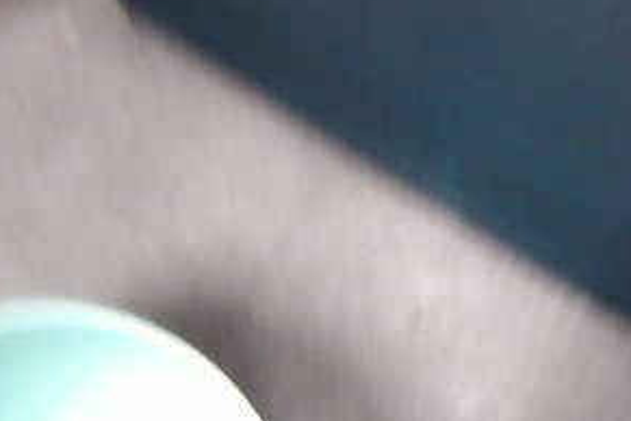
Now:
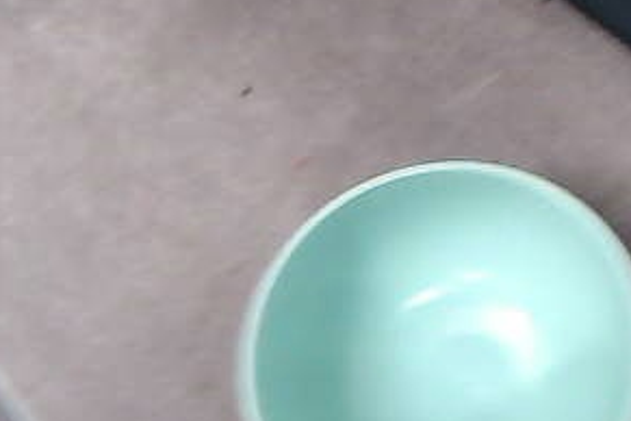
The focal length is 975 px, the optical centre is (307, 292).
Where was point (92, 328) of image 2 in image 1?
out of view
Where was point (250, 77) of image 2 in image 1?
out of view
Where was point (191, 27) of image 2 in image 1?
out of view
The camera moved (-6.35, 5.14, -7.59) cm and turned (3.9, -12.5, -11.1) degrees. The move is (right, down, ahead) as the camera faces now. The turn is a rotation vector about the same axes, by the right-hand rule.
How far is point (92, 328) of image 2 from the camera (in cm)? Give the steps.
In image 1: out of view, so can't triangulate
Estimated depth: about 38.7 cm
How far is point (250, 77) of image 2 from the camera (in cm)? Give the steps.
In image 1: out of view, so can't triangulate
Estimated depth: about 40.0 cm
